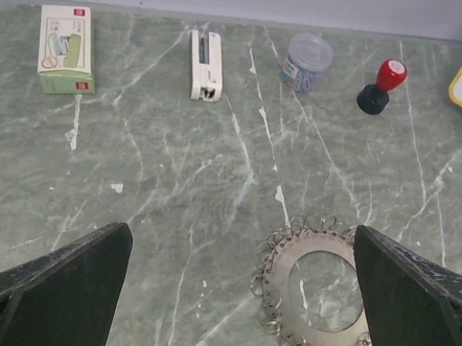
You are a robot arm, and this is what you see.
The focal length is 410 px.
Input: Suppose the picture is shown in a mirror. Does the green-white box seen at column 66, row 28 then appear on the right?
[A] yes
[B] no
Output: A
Input: If the gripper's shell got scuffed by the white clip, which side, right or left in the camera's view, would the scuff most likely be on?
[A] right
[B] left
Output: B
